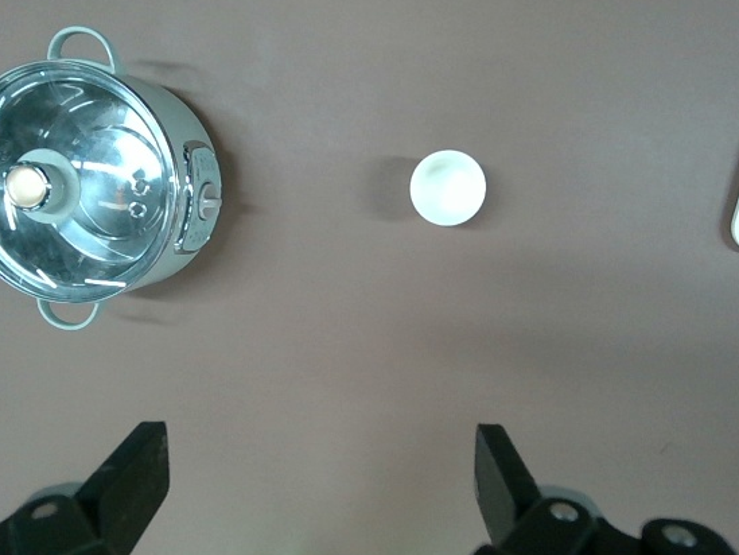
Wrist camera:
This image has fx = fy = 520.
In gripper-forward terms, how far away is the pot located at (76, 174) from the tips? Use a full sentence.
Looking down the gripper's axis, the fingertips are behind the pot by 338 millimeters.

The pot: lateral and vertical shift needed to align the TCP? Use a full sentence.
Relative to where the gripper currently aims, the pot lies 254 millimeters to the left and 109 millimeters up.

